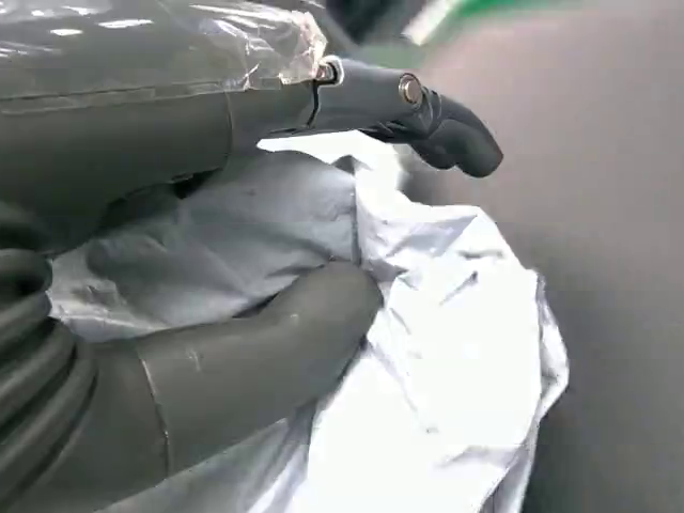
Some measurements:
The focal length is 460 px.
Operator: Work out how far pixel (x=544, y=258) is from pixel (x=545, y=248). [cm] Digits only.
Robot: 0.4
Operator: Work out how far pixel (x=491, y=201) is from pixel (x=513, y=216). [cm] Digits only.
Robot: 2.0
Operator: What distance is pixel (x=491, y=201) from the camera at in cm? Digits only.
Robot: 19.4
